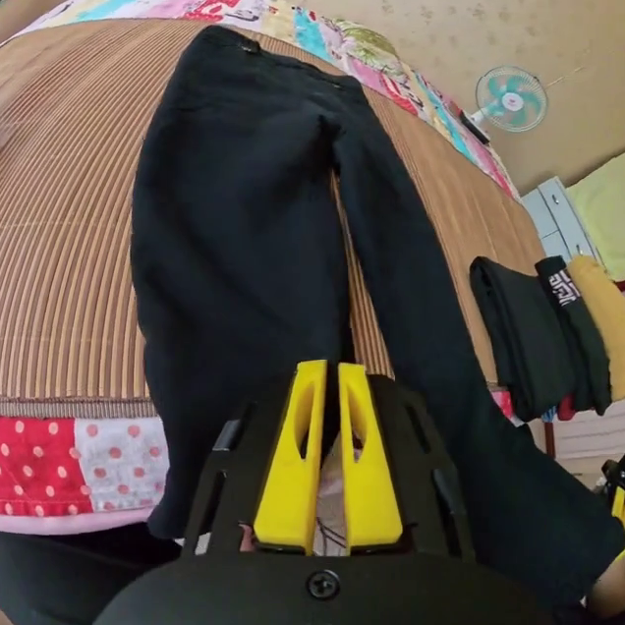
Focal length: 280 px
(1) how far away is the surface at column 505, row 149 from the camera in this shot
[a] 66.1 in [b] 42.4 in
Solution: [a] 66.1 in
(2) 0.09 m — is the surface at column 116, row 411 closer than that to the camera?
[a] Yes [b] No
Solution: [b] No
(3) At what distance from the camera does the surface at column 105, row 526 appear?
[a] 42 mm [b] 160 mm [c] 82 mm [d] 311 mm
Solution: [b] 160 mm
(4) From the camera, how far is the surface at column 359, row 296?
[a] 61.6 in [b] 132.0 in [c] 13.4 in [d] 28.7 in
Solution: [c] 13.4 in
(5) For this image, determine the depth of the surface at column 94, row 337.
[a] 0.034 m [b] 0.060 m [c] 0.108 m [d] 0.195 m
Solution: [d] 0.195 m
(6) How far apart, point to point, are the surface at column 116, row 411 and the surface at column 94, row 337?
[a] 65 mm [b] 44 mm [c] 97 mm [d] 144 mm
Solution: [a] 65 mm
